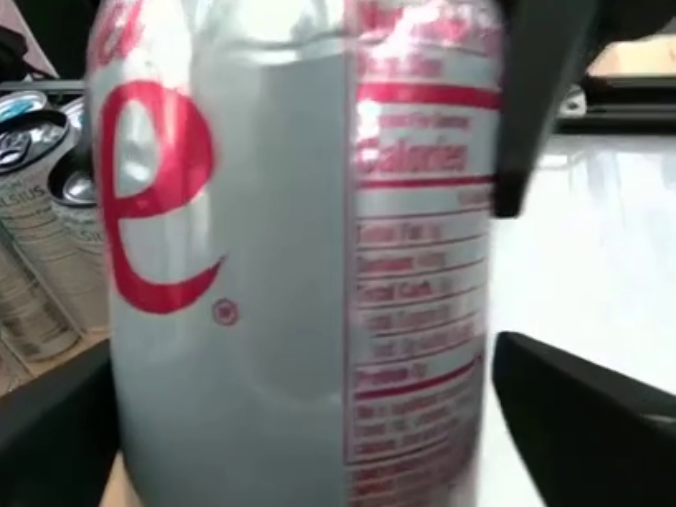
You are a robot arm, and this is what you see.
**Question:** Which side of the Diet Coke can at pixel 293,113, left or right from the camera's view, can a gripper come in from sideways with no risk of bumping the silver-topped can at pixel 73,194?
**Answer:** right

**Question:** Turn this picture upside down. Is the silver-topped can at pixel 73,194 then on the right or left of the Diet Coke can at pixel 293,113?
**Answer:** right

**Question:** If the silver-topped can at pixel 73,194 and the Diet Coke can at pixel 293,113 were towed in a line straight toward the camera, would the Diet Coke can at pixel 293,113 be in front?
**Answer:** yes

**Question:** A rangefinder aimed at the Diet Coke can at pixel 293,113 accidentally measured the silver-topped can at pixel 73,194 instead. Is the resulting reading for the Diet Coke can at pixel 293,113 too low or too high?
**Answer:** too high

